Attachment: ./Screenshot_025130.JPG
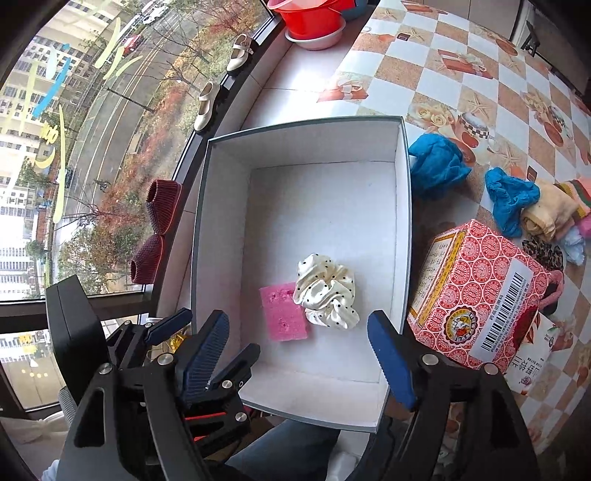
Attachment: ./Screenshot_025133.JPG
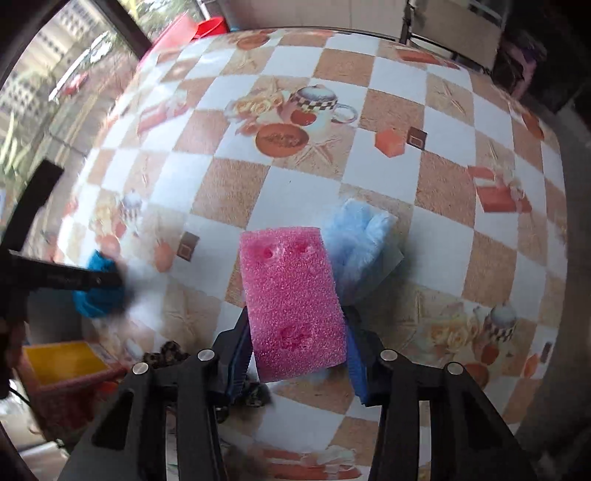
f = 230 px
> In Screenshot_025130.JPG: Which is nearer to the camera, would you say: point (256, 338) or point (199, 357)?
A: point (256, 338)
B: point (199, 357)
B
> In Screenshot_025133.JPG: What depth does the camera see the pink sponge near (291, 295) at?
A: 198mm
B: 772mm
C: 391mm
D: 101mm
D
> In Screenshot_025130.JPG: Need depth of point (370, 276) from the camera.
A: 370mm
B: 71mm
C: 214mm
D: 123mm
C
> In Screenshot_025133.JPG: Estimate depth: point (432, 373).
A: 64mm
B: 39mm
A
